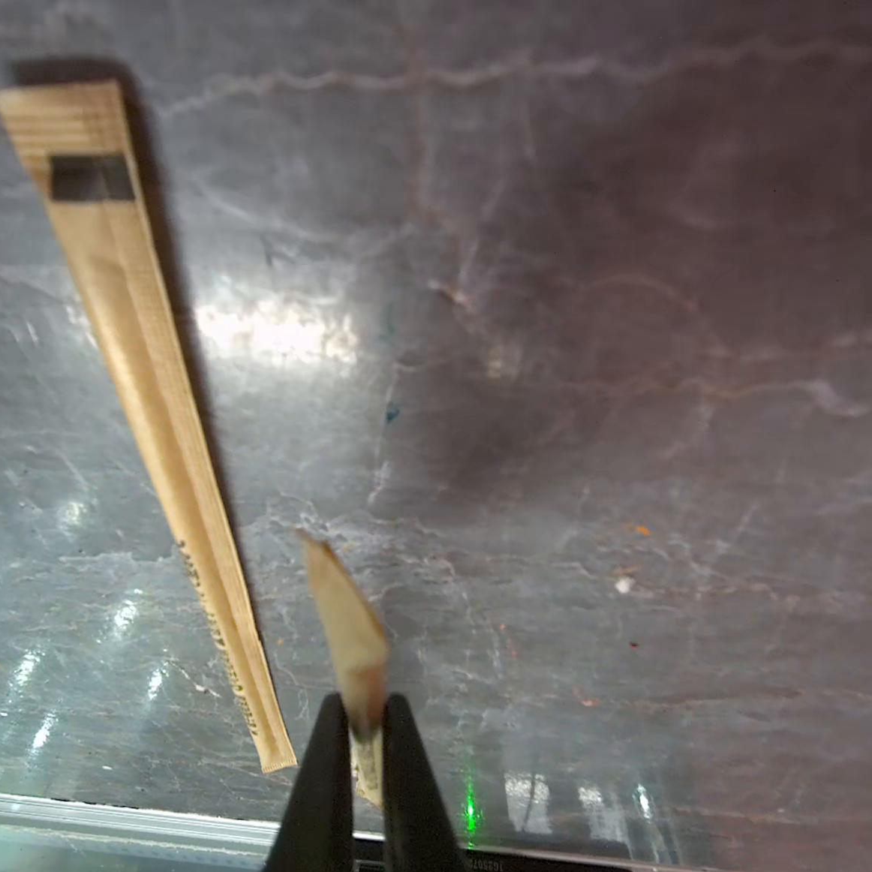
Compared with the fingertips, the laid-down straw at pixel (67, 126) sits off to the side by 1.5 inches left.
Depth-wise, along the approach, the laid-down straw at pixel (67, 126) lies in front of the fingers by 0.3 inches.
In end-effector coordinates, the vertical delta from the gripper's pointing axis to the laid-down straw at pixel (67, 126) is 3.6 inches up.
